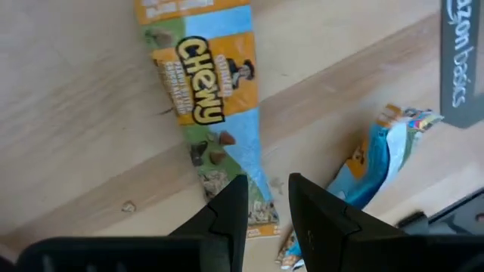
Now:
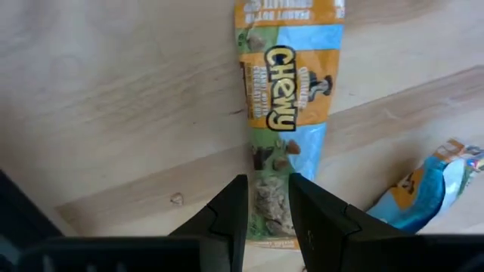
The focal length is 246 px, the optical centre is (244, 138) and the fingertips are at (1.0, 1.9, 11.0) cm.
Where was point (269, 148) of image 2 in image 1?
[203, 143]
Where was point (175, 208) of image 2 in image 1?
[128, 217]
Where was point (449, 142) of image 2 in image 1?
[387, 107]
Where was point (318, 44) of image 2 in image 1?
[229, 30]
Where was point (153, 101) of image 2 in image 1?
[73, 114]
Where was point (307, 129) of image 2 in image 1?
[237, 117]
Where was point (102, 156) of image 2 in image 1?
[36, 178]
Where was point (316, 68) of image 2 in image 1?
[233, 54]
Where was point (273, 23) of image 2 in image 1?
[176, 15]
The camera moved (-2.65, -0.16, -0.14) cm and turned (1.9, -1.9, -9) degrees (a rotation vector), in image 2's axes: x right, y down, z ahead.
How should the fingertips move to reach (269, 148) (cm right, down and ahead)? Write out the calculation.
Same point in image 1: (203, 143)
Lens distortion: small
Without the rotation = (203, 143) rotated by (-1.9, 1.9, 9) degrees = (210, 145)
Parallax in x = 210 - 269 = -59 px
Pixels from centre = 210 - 244 = -34 px
Depth = (focal length * move right - pixels from centre * move ahead) / parallax = (246 * (-2.65) - (-34) * (-0.14)) / (-59) = (-651.9 - 4.76) / (-59) = -656.66 / (-59) = 11.1 cm
Right of the camera = (x - centre x) * depth / focal length = (269 - 244) * 11.1 / 246 = 1.1 cm
Down from the camera = (y - centre y) * depth / focal length = (148 - 138) * 11.1 / 246 = 0.5 cm
Offset = (right, down, depth) - fingertips = (1.1, 0.5, 11.1) - (1.0, 1.9, 11.0) = (0.1, -1.4, 0.1) cm
Between the fingers? maybe
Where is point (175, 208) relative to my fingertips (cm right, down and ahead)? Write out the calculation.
Same point in image 1: (128, 217)
Lens distortion: small
Without the rotation = (128, 217) rotated by (-1.9, 1.9, 9) degrees = (125, 206)
Parallax in x = 125 - 175 = -50 px
Pixels from centre = 125 - 244 = -119 px
Depth = (focal length * move right - pixels from centre * move ahead) / parallax = (246 * (-2.65) - (-119) * (-0.14)) / (-50) = (-651.9 - 16.66) / (-50) = -668.56 / (-50) = 13.4 cm
Right of the camera = (x - centre x) * depth / focal length = (175 - 244) * 13.4 / 246 = -3.8 cm
Down from the camera = (y - centre y) * depth / focal length = (208 - 138) * 13.4 / 246 = 3.8 cm
Offset = (right, down, depth) - fingertips = (-3.8, 3.8, 13.4) - (1.0, 1.9, 11.0) = (-4.8, 1.9, 2.4) cm
Between the fingers? no
